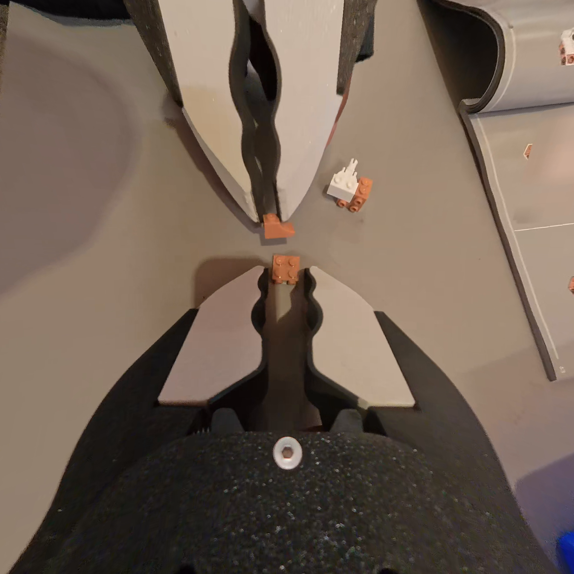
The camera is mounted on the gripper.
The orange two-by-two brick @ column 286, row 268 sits 14 cm from the camera.
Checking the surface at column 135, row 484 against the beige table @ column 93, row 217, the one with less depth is the surface at column 135, row 484.
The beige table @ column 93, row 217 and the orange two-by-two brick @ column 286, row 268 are 12 cm apart.
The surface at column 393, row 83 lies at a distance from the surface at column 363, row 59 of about 10 cm.
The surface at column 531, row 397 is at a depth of 14 cm.
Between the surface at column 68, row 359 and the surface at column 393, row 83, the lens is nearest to the surface at column 68, row 359.
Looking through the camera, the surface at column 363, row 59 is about 11 cm away.
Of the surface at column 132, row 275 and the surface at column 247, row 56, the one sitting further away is the surface at column 132, row 275.
